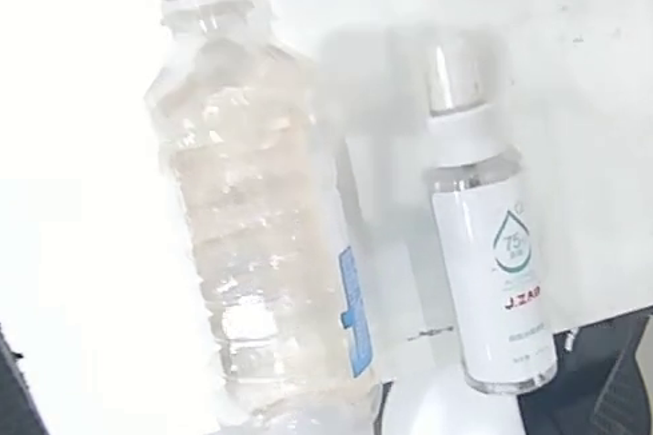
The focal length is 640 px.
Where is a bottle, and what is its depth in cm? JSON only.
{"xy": [246, 146], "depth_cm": 21.2}
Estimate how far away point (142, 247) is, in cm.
27.3
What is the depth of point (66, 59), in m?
0.247
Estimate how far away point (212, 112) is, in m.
0.209
